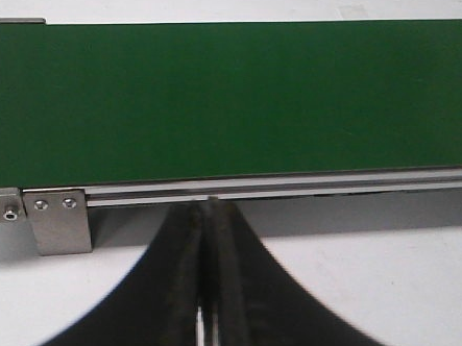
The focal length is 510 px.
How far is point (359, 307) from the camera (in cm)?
32.6
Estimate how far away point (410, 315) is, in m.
0.325
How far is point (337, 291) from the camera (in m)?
0.333
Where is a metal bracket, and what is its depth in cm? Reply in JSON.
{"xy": [56, 211], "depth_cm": 29.8}
